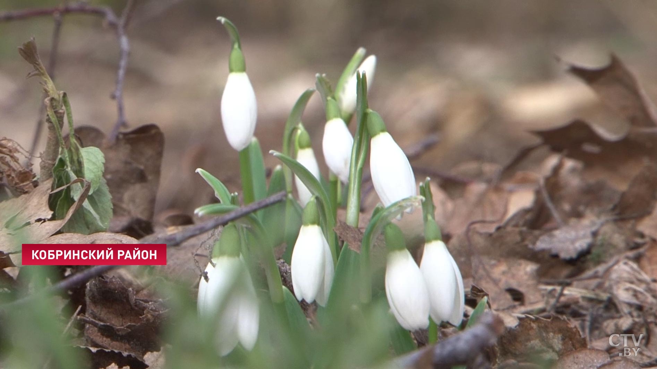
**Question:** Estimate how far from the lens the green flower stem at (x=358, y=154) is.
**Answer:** 0.310 meters.

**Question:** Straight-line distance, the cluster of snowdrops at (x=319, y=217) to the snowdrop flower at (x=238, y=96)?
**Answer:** 0.055 meters.

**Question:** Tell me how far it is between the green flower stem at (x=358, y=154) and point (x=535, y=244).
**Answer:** 0.134 meters.

